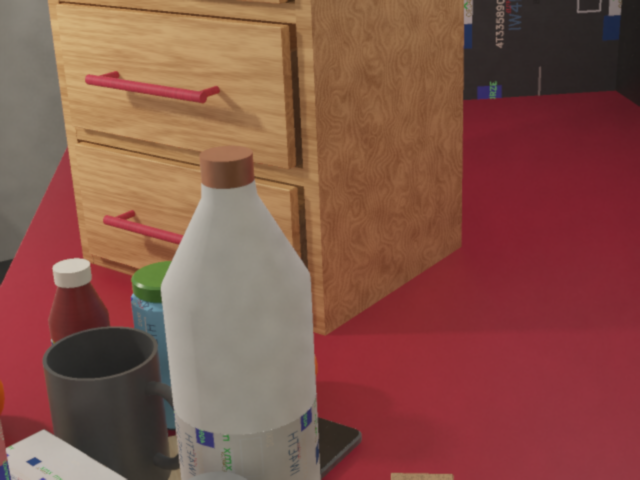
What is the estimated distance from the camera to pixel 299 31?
93.9cm

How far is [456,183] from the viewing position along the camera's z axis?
1.205 metres

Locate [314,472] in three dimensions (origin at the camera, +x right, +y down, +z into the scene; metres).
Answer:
(-0.003, 0.144, 0.640)

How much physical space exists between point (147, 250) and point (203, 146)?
0.555 ft

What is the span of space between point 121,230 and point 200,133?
0.629 feet

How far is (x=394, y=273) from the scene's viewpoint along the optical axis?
113.1cm

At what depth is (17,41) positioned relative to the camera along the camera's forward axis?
300.8 cm

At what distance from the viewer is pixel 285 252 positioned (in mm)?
591

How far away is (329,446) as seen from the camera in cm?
84.4

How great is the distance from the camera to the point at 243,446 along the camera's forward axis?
0.601 metres

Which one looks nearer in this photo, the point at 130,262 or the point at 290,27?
the point at 130,262

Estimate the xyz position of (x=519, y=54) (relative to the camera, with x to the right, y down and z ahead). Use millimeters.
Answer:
(360, -334, 1864)

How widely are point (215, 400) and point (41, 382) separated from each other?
17.37 inches

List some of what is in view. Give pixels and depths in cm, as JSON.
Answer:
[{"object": "mug", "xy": [111, 404], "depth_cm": 76.2}]

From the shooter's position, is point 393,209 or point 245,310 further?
point 393,209

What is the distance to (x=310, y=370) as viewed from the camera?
616 millimetres

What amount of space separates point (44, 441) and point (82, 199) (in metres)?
0.494

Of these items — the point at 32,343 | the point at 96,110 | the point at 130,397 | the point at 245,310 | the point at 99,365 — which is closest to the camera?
the point at 245,310
